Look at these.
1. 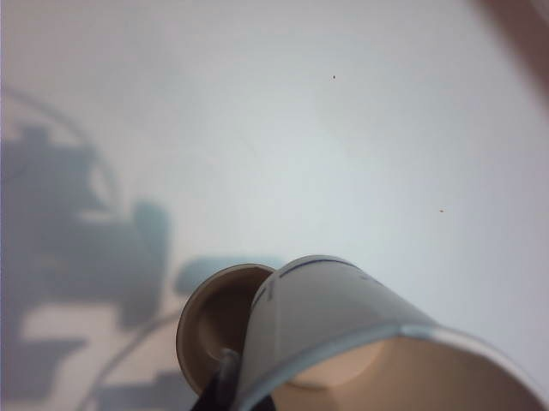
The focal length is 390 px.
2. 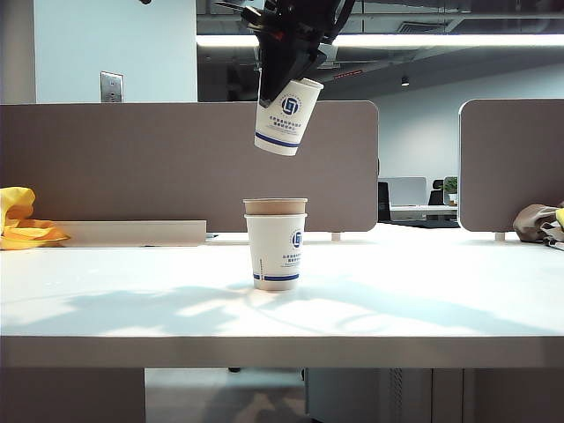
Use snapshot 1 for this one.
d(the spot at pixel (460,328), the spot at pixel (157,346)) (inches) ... 10.1
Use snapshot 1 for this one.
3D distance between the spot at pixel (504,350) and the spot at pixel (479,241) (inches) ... 3.9
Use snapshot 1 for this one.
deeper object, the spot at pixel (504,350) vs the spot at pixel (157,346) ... spot at pixel (504,350)
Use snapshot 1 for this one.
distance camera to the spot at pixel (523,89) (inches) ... 16.9
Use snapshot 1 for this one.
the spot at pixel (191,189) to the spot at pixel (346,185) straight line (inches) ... 5.4
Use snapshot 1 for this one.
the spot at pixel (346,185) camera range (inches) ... 14.0
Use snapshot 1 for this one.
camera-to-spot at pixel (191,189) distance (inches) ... 12.6
